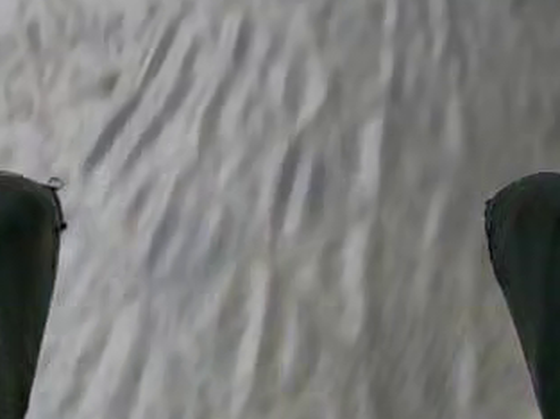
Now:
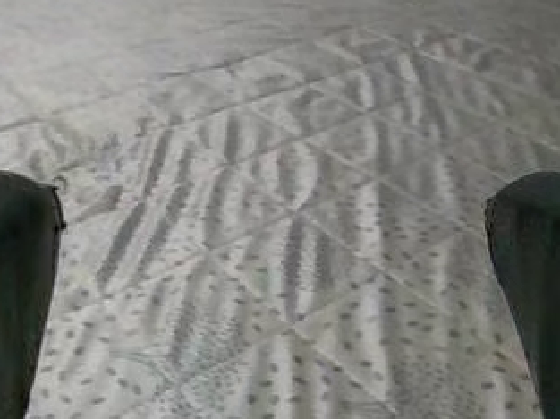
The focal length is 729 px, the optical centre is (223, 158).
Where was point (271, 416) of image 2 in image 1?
[238, 340]
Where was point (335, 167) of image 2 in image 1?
[345, 90]
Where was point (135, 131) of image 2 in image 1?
[142, 14]
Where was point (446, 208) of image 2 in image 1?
[452, 152]
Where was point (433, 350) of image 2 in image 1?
[412, 299]
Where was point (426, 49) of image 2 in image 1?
out of view
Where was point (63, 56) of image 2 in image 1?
out of view
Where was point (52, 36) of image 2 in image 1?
out of view
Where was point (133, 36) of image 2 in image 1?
out of view
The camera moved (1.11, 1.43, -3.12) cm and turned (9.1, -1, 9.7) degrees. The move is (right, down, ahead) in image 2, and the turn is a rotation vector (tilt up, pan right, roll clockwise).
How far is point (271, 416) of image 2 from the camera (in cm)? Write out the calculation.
In image 1: (238, 340)
Lens distortion: small
With the camera's turn undone = (238, 340) rotated by (-9.1, 1, -9.7) degrees = (294, 462)
Parallax in y = 462 − 416 = 46 px
Pixels from centre = 462 − 158 = 304 px
Depth = (focal length × move down − pixels from centre × move ahead) / parallax = (729 × 1.43 − 304 × (-3.12)) / 46 = (1042.47 − (-948.48)) / 46 = 1990.95 / 46 = 43.3 cm
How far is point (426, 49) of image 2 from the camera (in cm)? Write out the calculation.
In image 1: out of view, so can't triangulate
Estimated depth ≈ 89.9 cm
